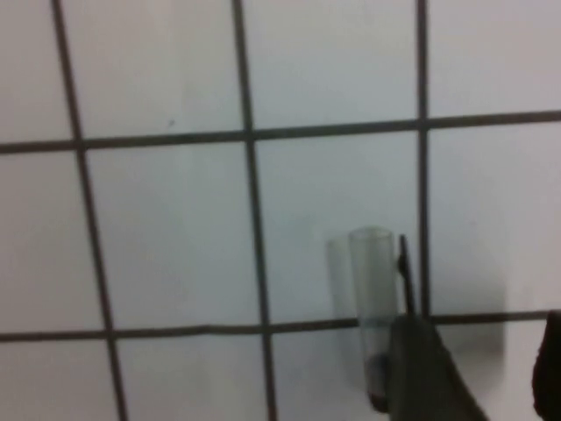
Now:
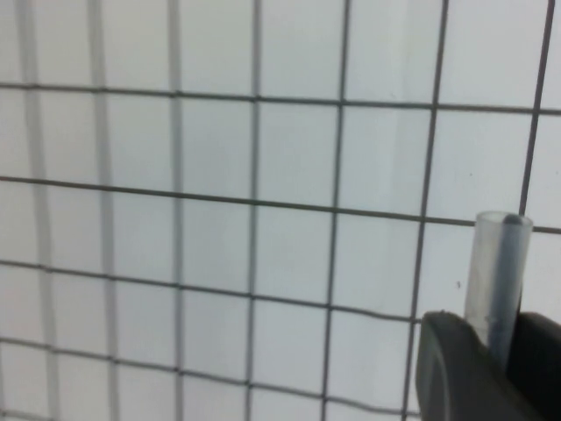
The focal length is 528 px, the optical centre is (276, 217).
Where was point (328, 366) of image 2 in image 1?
out of view
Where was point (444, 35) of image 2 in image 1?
out of view
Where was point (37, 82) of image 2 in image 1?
out of view
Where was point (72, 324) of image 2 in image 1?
out of view
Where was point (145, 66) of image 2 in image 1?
out of view
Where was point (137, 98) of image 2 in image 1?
out of view
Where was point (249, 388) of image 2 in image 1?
out of view
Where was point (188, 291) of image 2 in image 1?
out of view
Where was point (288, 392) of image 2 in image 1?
out of view
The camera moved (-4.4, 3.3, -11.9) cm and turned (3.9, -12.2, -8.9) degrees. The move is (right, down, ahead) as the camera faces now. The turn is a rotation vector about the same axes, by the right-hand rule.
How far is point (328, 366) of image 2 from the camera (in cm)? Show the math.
Same point in image 1: out of view, so can't triangulate
Depth ≈ 37.9 cm
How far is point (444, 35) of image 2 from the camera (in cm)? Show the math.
Same point in image 1: out of view, so can't triangulate
Depth ≈ 32.9 cm
